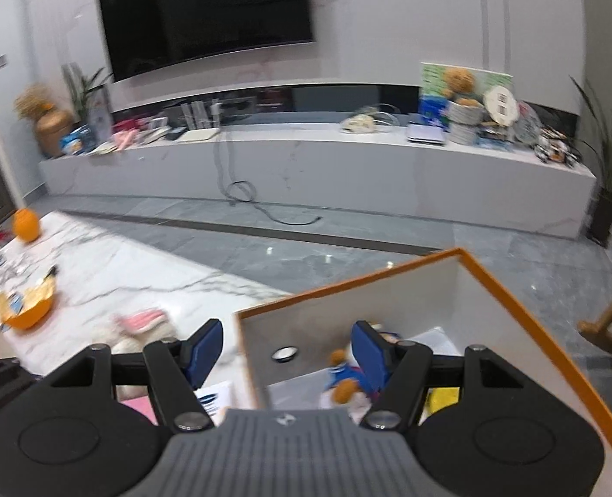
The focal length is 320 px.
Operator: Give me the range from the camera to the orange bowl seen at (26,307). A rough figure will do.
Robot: Seen from the camera, the orange bowl seen at (26,307) lies at a depth of 39 cm.
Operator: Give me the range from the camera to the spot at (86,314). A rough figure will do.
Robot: Seen from the camera, the spot at (86,314) lies at a depth of 41 cm.
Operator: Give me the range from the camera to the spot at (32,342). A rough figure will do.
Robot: Seen from the camera, the spot at (32,342) lies at a depth of 35 cm.
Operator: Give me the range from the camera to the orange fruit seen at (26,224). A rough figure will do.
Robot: Seen from the camera, the orange fruit seen at (26,224) lies at a depth of 58 cm.
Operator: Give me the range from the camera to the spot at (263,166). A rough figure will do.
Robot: Seen from the camera, the spot at (263,166) lies at a depth of 137 cm.
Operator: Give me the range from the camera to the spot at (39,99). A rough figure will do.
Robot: Seen from the camera, the spot at (39,99) lies at a depth of 162 cm.
